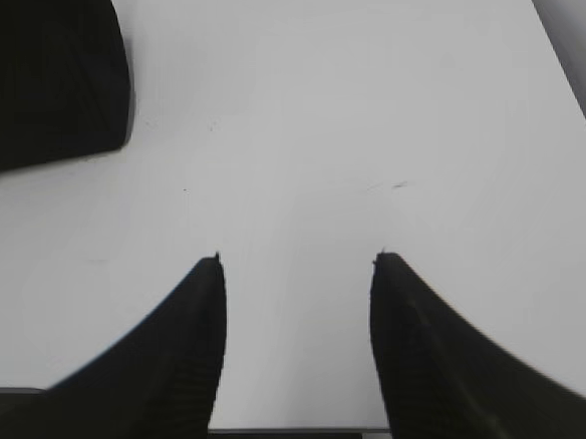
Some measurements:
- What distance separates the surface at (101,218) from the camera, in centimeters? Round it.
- Estimated at 39 cm.
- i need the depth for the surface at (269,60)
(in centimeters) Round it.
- Estimated at 47 cm.
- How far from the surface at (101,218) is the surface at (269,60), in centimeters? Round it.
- Roughly 21 cm.
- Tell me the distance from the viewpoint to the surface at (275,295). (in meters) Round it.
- 0.35 m.
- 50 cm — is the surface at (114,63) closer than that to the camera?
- Yes.
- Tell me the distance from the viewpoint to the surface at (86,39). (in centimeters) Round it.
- About 36 cm.
